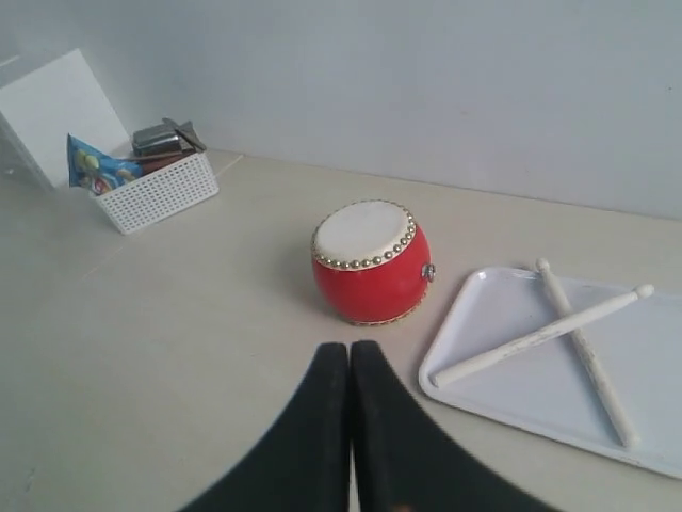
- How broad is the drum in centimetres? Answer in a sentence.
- The real width of the drum is roughly 14 centimeters.
